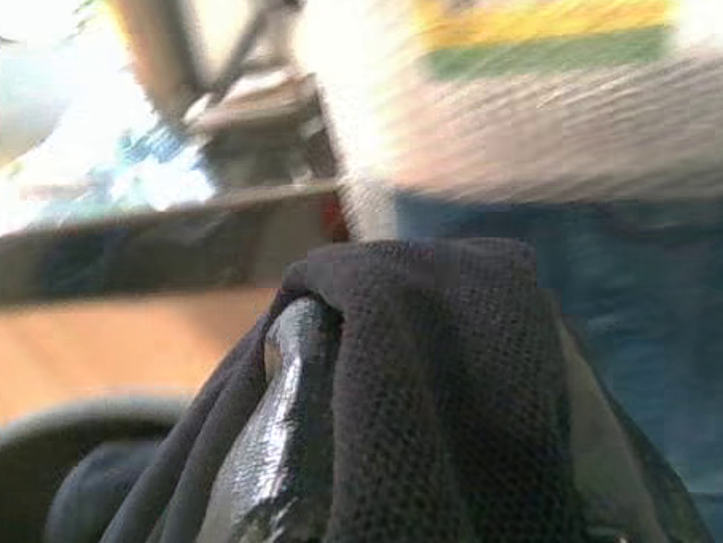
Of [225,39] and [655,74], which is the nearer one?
[655,74]

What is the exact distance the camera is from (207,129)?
1.728ft

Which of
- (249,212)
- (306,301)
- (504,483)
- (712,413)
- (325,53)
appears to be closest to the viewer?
(504,483)

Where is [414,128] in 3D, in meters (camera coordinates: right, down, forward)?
(0.022, -0.060, 0.269)

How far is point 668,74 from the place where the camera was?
0.226 meters

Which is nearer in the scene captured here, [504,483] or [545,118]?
[504,483]

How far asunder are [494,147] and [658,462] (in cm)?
21.8

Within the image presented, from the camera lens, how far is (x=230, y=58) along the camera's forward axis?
0.421 meters

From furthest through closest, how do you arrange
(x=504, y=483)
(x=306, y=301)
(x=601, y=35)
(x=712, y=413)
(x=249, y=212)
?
(x=249, y=212)
(x=712, y=413)
(x=601, y=35)
(x=306, y=301)
(x=504, y=483)

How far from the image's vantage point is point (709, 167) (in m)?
0.256

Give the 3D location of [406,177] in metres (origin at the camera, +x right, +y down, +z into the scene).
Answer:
(0.021, -0.043, 0.296)

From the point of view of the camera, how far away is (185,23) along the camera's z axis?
0.374 m

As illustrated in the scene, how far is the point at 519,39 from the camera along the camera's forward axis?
8.93 inches

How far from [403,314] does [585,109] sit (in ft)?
0.670

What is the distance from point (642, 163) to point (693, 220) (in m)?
0.042

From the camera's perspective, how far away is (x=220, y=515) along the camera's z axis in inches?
2.48

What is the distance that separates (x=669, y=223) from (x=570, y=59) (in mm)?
97

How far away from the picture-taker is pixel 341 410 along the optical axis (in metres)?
0.061

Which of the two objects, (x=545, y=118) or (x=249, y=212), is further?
(x=249, y=212)

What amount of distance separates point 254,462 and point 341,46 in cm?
21.7

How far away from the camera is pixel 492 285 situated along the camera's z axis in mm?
73

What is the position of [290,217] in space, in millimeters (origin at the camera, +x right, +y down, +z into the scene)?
(-52, -40, 470)

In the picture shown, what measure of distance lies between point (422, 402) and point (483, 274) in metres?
0.020
